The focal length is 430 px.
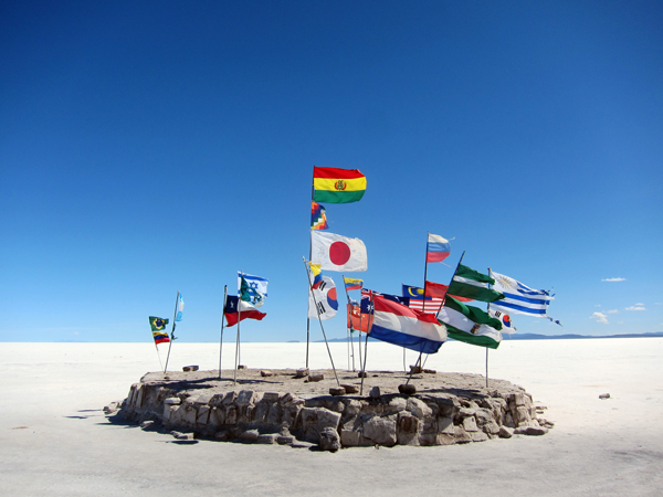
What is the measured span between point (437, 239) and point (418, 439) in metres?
7.29

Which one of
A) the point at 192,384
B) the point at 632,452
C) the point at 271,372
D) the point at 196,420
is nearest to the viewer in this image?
the point at 632,452

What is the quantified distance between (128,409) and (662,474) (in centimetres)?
1537

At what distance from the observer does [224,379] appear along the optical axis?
645 inches

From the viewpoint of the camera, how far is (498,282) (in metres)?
15.4

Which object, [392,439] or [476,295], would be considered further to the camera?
[476,295]

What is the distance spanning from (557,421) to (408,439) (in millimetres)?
6892

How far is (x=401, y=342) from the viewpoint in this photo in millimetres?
12242

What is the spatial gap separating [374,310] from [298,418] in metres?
3.53

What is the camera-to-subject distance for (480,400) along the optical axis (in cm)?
1241

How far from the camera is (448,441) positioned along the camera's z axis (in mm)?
11141

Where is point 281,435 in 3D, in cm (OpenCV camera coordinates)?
(-131, 487, 1128)

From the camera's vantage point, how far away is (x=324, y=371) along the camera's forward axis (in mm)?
19922

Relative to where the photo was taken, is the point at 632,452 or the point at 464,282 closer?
the point at 632,452

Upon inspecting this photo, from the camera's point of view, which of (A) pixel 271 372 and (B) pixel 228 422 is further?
(A) pixel 271 372

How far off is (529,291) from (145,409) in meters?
13.9

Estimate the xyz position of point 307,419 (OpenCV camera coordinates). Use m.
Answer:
(-0.62, 4.45, 11.31)

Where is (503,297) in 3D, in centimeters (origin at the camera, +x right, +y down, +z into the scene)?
(524, 150, 1323)

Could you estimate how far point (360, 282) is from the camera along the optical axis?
736 inches

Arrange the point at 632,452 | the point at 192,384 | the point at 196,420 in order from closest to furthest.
the point at 632,452
the point at 196,420
the point at 192,384

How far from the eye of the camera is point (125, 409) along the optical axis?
1563cm

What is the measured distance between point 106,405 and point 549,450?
15.7 meters

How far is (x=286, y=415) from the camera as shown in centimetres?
1163
